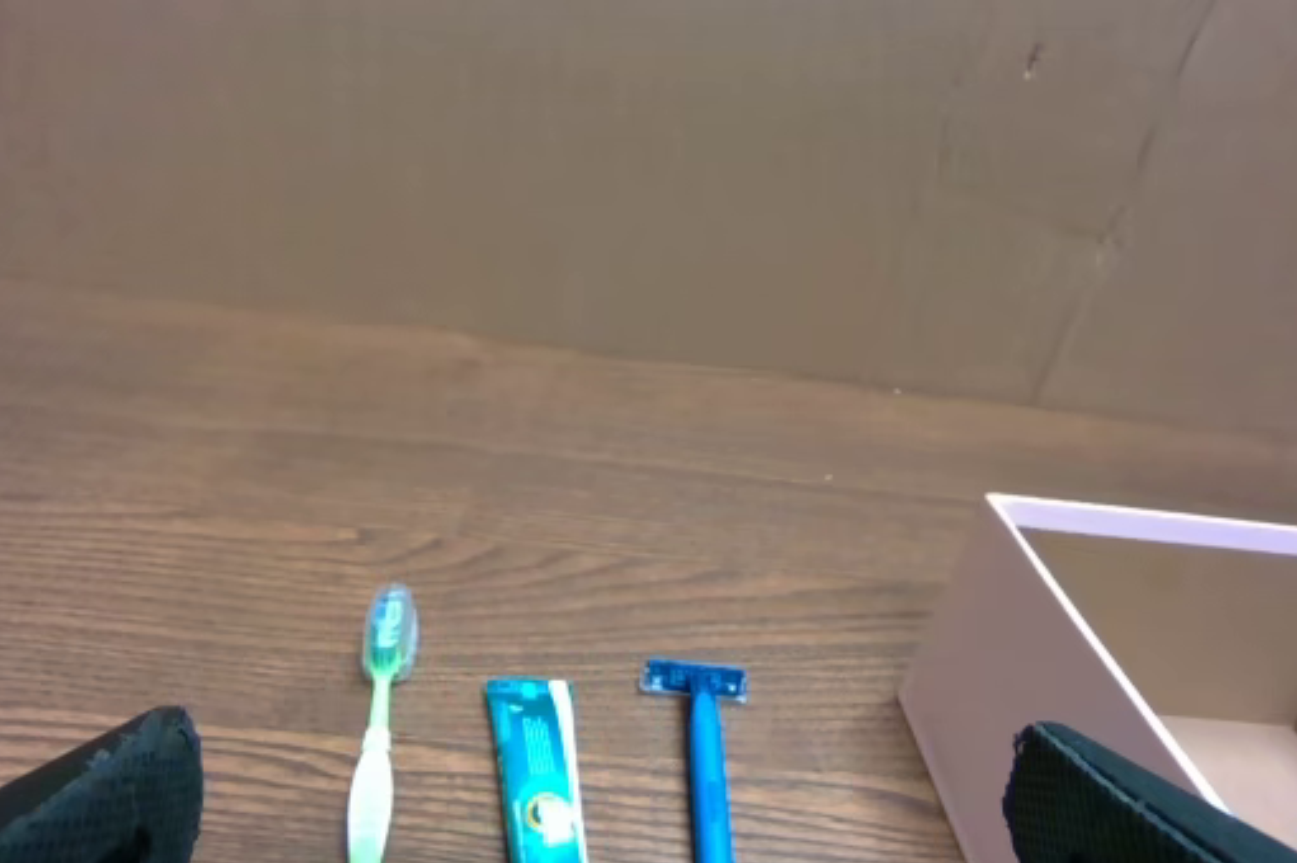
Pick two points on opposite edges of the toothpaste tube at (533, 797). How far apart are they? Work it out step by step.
Actual size ~ 2.4 cm
Edges: (503, 800), (579, 793)
Size in the image = sqrt((579 - 503)**2 + (800 - 793)**2) = 76 px
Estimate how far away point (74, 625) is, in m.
0.316
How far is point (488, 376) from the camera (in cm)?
55.3
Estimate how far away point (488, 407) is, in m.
0.517
